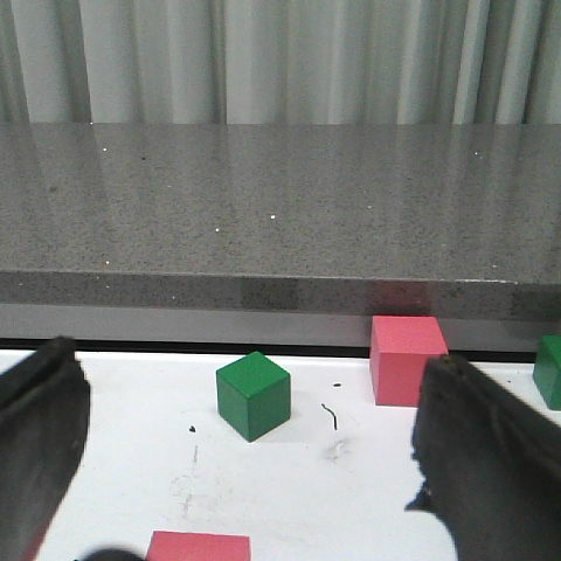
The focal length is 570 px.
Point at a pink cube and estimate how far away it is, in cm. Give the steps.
Position in the image: (403, 339)
Opposite edges: (407, 404), (409, 317)
Apparent size = sqrt((409 - 407)**2 + (404 - 317)**2) = 87 px
Physical size ~ 8.1 cm
Distance = focal length * physical size / apparent size = 570 * 8.1 / 87 = 53.1 cm
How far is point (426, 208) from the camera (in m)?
0.715
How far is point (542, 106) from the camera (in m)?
1.117
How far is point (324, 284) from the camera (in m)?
0.561
